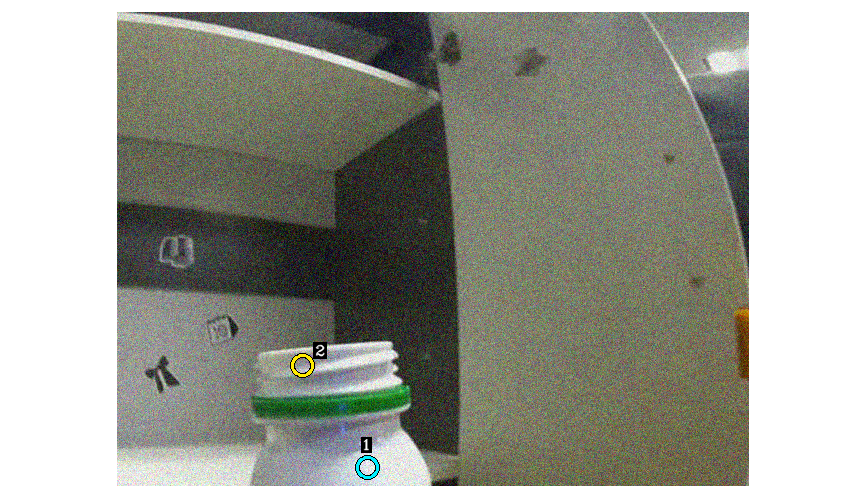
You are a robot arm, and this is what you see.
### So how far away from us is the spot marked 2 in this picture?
3.7 inches

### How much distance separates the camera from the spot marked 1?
3.5 inches

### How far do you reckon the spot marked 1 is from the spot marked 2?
1.1 inches

